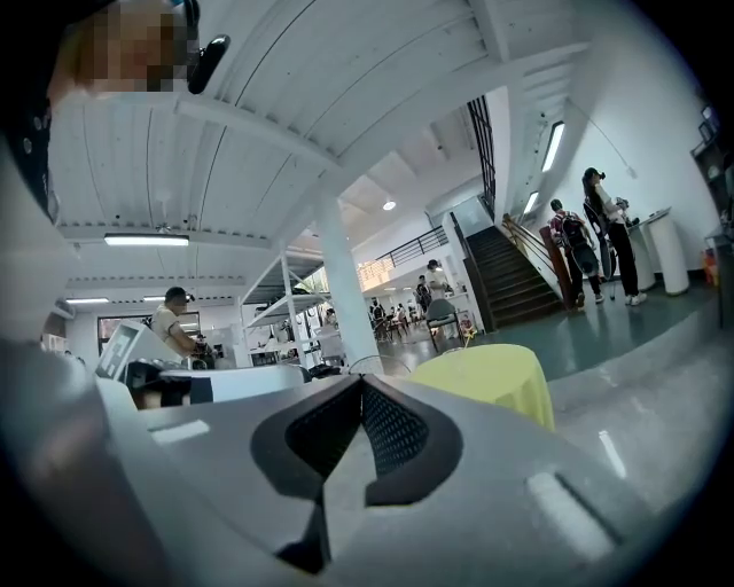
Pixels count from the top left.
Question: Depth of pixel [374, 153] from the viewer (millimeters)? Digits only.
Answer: 1505

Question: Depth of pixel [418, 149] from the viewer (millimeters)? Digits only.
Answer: 5106

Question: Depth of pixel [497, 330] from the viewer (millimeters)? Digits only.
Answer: 2349

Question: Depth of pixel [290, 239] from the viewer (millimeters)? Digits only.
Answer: 2616

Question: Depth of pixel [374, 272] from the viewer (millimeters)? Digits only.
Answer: 7977

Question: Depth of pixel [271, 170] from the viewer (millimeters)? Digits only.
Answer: 1586

